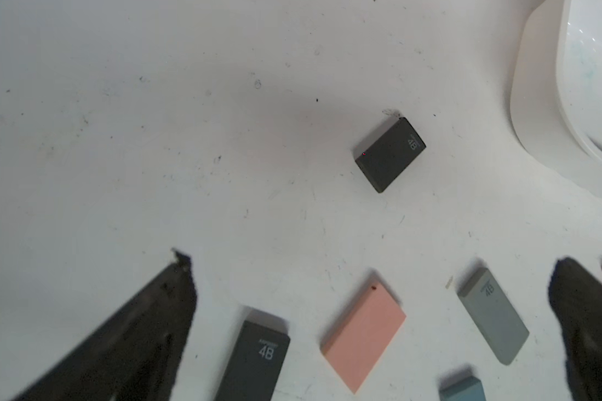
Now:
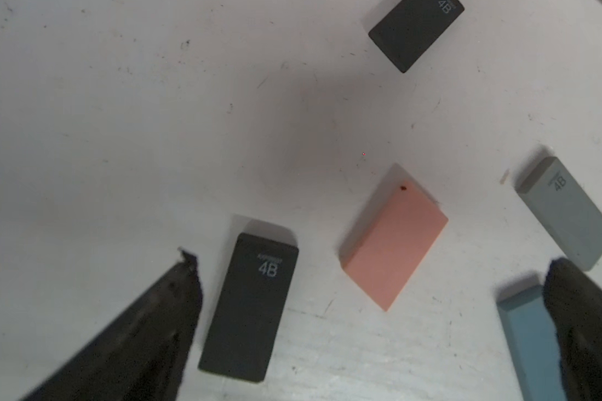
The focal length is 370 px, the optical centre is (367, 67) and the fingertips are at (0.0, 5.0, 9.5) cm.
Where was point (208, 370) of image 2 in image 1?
out of view
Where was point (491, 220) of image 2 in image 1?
[438, 318]
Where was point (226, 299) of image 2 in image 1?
[230, 377]
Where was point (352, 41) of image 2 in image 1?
[343, 165]
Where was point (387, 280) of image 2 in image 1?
[356, 366]
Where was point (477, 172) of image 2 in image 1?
[429, 277]
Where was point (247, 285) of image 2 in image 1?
[248, 365]
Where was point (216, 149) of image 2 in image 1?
[233, 247]
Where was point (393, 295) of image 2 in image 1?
[361, 380]
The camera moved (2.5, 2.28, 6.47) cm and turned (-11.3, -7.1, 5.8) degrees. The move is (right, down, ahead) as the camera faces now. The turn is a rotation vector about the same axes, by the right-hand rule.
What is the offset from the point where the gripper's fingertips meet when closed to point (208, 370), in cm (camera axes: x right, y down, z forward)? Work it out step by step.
Same point in image 1: out of view, so can't triangulate
Depth ~ 13.6 cm
Right of the camera ~ -5.8 cm
Down from the camera ~ 10.5 cm
Offset = (right, down, depth) - fingertips = (-5.8, 10.5, 13.6) - (0.0, 5.0, 9.5) = (-5.8, 5.5, 4.1) cm
Between the fingers? no
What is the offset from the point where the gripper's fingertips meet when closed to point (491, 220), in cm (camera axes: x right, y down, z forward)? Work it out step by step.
Same point in image 1: (438, 318)
Lens distortion: small
Corrected for the turn = (438, 318) rotated by (11.3, 7.1, -5.8) degrees = (497, 220)
Parallax in x = 497 - 491 = 6 px, too small to triangulate
Depth ~ 17.6 cm
Right of the camera ~ 5.9 cm
Down from the camera ~ 6.8 cm
Offset = (right, down, depth) - fingertips = (5.9, 6.8, 17.6) - (0.0, 5.0, 9.5) = (5.9, 1.8, 8.1) cm
Between the fingers? no
